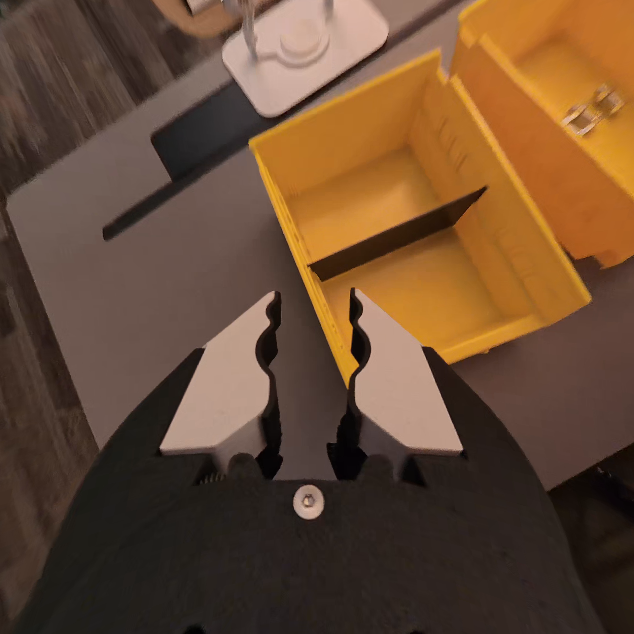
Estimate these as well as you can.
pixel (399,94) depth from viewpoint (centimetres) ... 29
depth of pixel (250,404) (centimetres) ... 7
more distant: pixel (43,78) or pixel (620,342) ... pixel (43,78)
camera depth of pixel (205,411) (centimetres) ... 7
